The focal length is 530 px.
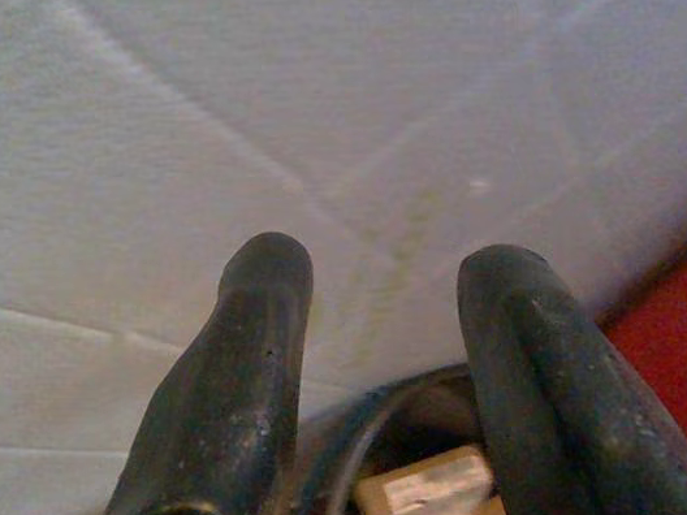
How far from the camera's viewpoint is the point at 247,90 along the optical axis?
155 mm

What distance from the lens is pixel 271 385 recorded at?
0.06m

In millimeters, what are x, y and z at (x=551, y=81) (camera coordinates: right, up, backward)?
(80, 68, -199)

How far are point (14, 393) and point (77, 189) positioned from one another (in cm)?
12.5

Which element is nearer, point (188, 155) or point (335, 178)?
point (188, 155)

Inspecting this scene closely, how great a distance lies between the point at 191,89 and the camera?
14.9cm

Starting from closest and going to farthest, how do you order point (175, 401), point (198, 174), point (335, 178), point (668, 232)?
point (175, 401) → point (198, 174) → point (335, 178) → point (668, 232)

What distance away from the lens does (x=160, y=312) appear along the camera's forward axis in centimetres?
22.4

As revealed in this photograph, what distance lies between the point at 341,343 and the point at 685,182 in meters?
0.23

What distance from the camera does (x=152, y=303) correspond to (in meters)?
0.22

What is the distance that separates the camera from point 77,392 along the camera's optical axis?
0.819 feet

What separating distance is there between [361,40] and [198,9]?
49 mm

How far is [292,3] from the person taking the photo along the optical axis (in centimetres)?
13.9

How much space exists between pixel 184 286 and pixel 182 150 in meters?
0.07

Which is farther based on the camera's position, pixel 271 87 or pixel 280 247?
pixel 271 87

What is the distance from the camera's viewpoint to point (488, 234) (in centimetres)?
27.5

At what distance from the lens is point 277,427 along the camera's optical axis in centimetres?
6.2

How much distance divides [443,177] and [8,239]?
0.16 m

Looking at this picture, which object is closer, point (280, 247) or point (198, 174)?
point (280, 247)

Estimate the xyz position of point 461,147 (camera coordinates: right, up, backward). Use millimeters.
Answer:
(47, 44, -211)

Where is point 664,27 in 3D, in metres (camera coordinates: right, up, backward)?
(0.124, 0.089, -0.198)

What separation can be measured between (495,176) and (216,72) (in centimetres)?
13.7

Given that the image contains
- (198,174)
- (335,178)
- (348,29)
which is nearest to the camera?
(348,29)
